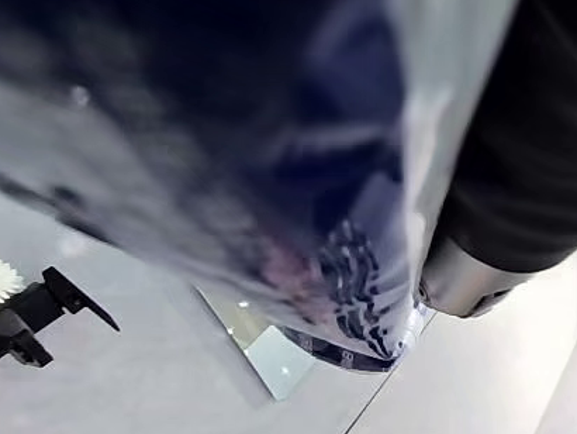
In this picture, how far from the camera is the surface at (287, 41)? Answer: 0.071 metres.
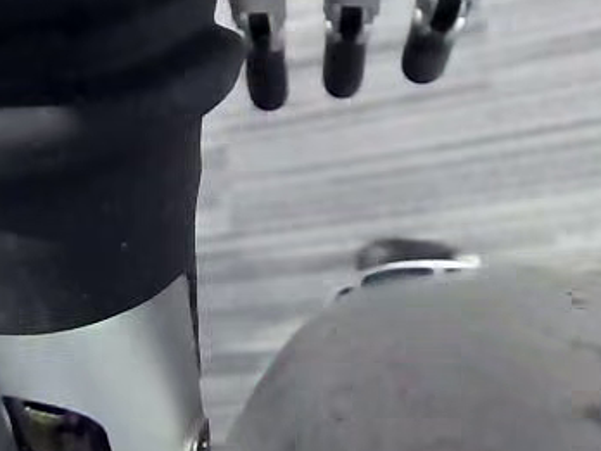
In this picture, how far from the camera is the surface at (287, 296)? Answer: 0.613 metres.
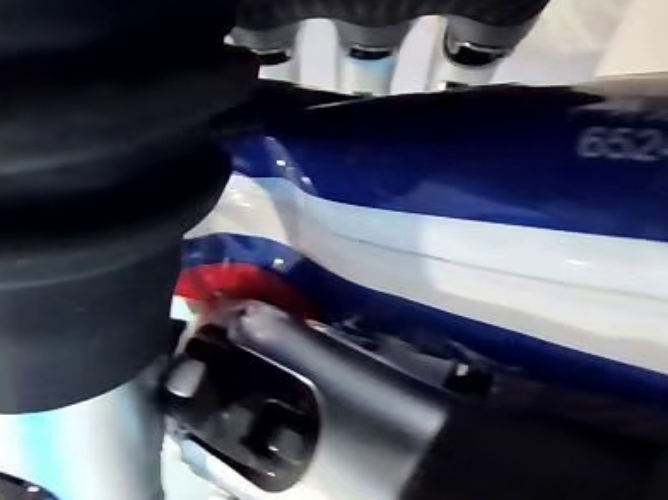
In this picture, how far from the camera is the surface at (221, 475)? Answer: 0.089 metres.
